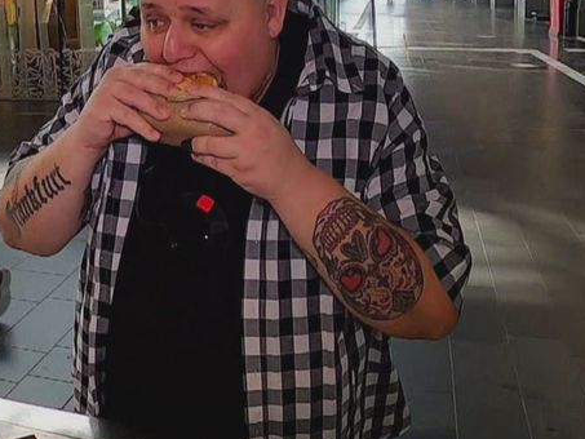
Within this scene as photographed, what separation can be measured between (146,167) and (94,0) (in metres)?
13.0

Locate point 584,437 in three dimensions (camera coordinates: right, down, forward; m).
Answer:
(1.19, 0.90, 4.21)

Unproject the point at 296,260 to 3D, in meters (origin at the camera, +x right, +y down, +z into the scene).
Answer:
(0.00, 0.06, 1.52)

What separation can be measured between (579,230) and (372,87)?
20.1 feet

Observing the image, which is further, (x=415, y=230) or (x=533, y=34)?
(x=533, y=34)

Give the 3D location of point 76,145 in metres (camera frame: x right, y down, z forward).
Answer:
(-0.35, -0.12, 1.44)

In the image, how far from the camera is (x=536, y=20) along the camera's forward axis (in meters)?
31.7

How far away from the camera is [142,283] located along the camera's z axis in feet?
5.08

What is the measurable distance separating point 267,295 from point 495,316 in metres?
4.28

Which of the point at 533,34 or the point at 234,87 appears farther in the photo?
the point at 533,34

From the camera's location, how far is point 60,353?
4911 millimetres

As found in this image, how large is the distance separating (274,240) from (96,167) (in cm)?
34

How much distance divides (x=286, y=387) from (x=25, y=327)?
400 cm

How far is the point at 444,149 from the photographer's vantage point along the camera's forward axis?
10450 mm

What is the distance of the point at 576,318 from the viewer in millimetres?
5604

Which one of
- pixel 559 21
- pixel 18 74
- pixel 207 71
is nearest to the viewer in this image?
pixel 207 71

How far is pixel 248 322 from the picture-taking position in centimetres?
154

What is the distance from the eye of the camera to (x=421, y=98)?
14.1 m

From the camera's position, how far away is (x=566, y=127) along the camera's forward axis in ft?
38.7

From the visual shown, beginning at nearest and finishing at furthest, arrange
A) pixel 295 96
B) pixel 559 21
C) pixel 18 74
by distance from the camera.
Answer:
1. pixel 295 96
2. pixel 18 74
3. pixel 559 21

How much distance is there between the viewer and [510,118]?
12.5 m

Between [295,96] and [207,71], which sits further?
[295,96]

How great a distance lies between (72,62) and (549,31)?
54.5ft
